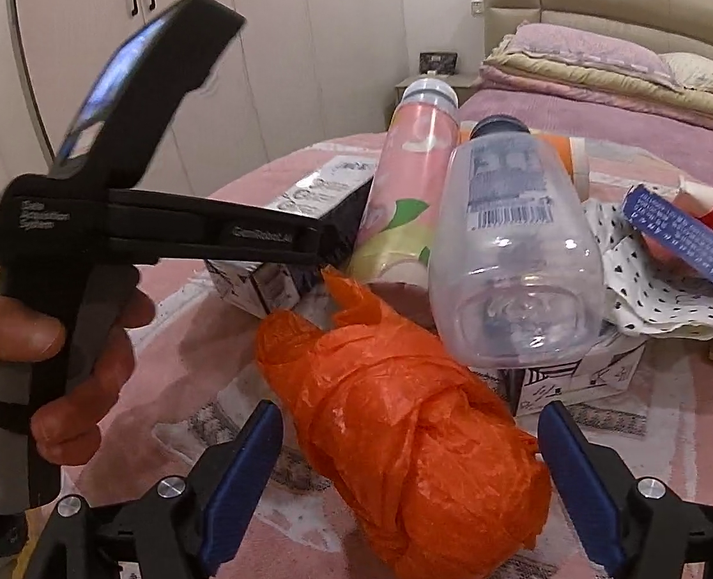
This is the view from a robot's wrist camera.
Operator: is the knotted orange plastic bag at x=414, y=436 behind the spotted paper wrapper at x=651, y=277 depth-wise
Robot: nope
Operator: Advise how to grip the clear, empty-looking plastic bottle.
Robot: Grip it gently around its sides, since squeezing hard could dent the thin plastic.
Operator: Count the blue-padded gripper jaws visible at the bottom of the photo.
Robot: Two jaws
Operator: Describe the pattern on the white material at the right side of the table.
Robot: It is white with small black marks scattered over it.
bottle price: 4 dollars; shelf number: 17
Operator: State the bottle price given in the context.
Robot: 4 dollars
